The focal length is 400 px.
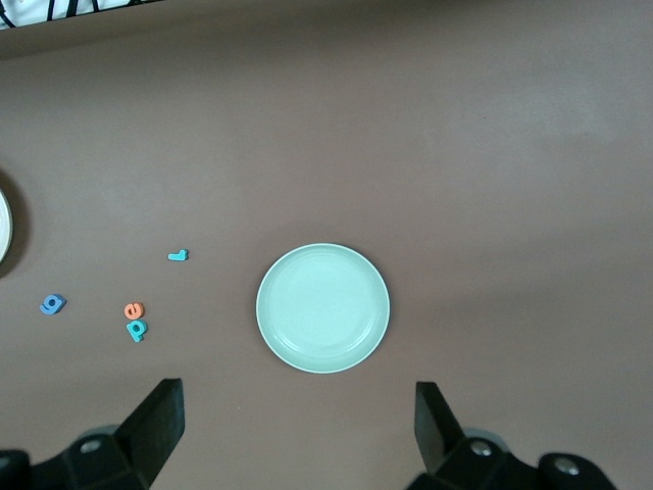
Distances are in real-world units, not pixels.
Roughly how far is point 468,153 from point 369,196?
162 mm

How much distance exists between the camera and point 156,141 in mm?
585

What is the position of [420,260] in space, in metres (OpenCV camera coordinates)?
(0.141, 0.022, 0.606)

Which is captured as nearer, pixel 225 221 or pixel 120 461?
pixel 120 461

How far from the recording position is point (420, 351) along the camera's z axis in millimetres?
620

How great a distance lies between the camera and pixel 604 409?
2.063 ft

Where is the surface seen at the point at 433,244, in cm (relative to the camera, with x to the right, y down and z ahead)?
(15.9, -0.3, 60.4)

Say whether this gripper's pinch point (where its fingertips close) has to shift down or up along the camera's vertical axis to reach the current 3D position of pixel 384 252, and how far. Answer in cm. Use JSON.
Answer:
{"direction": "up", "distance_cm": 5.0}

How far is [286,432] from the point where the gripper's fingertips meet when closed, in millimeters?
528

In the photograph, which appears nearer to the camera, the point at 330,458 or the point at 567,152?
the point at 567,152

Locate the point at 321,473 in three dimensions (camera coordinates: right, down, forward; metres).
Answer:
(-0.012, 0.368, 0.638)

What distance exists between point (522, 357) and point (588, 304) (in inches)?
5.17

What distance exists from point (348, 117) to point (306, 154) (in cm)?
8.2

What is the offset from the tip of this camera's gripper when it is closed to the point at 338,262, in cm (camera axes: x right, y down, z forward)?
(2.5, -3.5, 43.5)

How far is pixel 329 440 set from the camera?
0.633 m

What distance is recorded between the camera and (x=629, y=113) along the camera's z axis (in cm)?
58.7

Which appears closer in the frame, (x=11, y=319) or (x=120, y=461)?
(x=120, y=461)

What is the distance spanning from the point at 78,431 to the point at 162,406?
65.3 cm

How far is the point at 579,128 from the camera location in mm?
589

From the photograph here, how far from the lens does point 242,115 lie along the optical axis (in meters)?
0.582

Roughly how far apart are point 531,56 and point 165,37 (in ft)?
1.761

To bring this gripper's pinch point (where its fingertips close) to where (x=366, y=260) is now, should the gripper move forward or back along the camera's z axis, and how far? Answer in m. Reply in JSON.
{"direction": "forward", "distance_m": 0.418}

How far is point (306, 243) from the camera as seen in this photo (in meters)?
0.603

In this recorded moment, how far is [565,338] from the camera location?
24.38 inches

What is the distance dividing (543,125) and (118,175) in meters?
0.641
